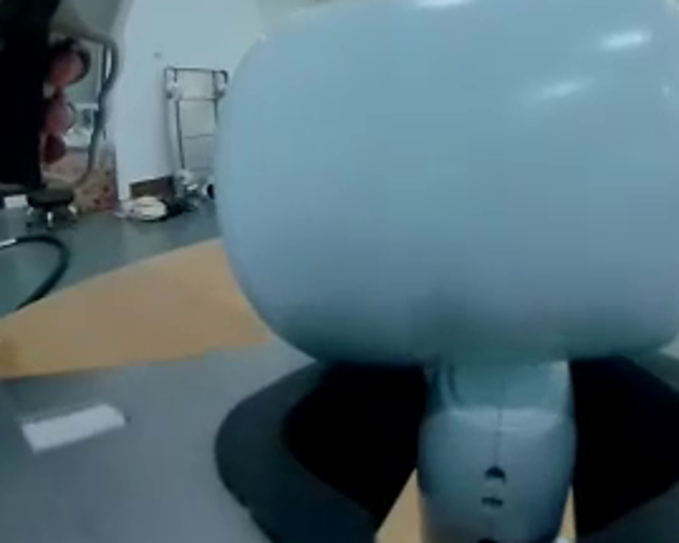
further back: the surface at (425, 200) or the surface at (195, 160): The surface at (195, 160).
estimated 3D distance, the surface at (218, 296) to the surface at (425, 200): 0.30 meters.
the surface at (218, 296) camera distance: 0.34 meters.
